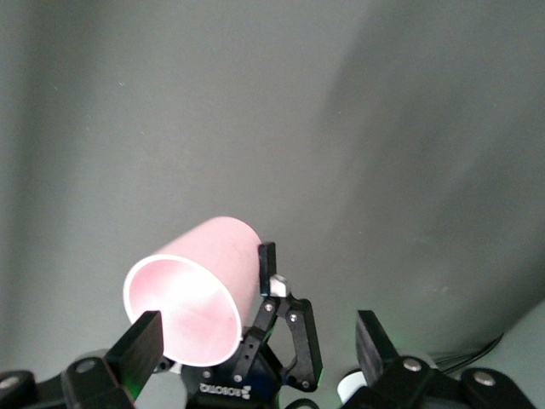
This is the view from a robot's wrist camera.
(1) Check whether the distance from the camera to the spot at pixel [477, 372] exceeds 4 cm. Yes or no?
Solution: yes
(2) Is the spot at pixel [484, 348] located more distant from the camera compared to the spot at pixel [83, 60]? Yes or no?
Solution: yes
(3) Please tell me whether the spot at pixel [22, 96] or the spot at pixel [51, 372] is farther from the camera. Tell me briefly.
Solution: The spot at pixel [51, 372] is the farther one.
(4) Give the depth of the spot at pixel [221, 250] relative to the camera. Tell me briefly.
Solution: Somewhere near 18.2 cm.
(5) Can you tell if the spot at pixel [261, 83] is more than 80 cm away from the camera? Yes or no?
Solution: no
